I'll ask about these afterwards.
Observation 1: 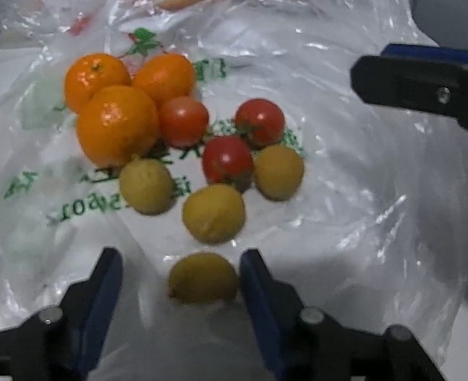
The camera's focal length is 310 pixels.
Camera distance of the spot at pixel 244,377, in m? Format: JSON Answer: {"estimate_m": 0.101}
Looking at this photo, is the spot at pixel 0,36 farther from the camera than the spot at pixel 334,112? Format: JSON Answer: {"estimate": true}
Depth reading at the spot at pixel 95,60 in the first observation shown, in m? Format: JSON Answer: {"estimate_m": 0.162}
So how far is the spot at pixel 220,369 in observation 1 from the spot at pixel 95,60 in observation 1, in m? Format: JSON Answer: {"estimate_m": 0.177}
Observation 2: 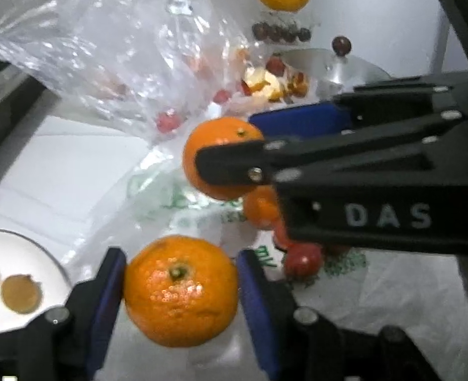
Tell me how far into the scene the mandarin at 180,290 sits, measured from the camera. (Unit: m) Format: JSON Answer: {"estimate_m": 0.097}
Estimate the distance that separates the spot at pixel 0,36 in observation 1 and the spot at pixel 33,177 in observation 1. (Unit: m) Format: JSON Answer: {"estimate_m": 0.343}
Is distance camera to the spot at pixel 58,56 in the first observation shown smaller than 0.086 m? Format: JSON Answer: {"estimate": false}
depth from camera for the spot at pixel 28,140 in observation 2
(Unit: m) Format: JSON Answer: {"estimate_m": 0.327}
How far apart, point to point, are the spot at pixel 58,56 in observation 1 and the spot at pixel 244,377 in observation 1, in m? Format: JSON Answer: {"estimate_m": 0.227}
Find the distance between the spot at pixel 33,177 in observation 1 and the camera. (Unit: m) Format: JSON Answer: {"estimate_m": 0.154}
